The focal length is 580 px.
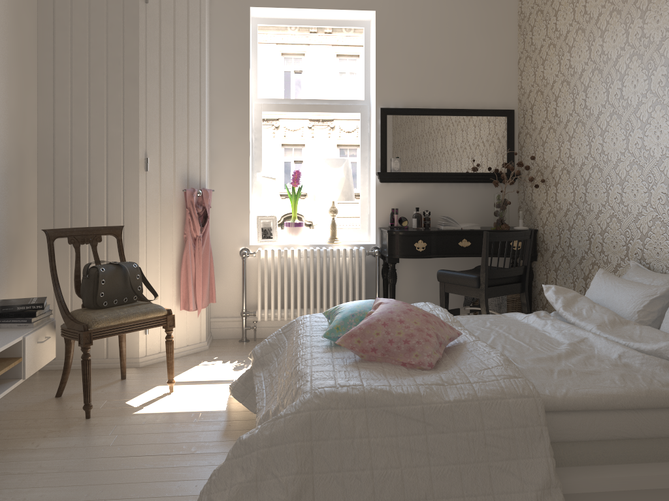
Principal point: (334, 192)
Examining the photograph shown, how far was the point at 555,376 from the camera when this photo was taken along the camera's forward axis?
1896 millimetres

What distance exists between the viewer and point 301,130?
460cm

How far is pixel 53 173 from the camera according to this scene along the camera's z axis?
355 centimetres

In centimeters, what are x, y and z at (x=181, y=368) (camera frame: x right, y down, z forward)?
(-95, 109, 357)

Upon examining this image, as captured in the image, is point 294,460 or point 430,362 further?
point 430,362

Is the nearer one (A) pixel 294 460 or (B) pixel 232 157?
(A) pixel 294 460

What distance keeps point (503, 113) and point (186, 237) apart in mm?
2557

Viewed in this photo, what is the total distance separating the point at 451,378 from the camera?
176 cm

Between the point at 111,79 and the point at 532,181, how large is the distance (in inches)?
114

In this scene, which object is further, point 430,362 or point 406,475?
point 430,362

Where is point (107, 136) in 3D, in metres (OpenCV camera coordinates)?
(-1.41, -0.35, 3.58)

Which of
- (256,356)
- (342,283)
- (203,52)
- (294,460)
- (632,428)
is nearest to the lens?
(294,460)

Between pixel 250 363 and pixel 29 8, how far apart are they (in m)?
2.54

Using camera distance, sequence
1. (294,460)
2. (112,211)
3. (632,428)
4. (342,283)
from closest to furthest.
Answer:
(294,460)
(632,428)
(112,211)
(342,283)

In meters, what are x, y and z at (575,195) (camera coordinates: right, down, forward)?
(1.52, 0.02, 3.63)

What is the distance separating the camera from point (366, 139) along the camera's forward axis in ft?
15.2

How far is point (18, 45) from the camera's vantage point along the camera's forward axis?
328 cm

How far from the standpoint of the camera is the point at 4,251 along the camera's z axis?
3.11 metres

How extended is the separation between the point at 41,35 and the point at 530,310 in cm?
376

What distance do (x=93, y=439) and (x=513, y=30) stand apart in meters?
3.94

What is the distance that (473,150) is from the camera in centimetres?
447

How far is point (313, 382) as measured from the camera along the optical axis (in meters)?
1.76

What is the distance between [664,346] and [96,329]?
96.5 inches
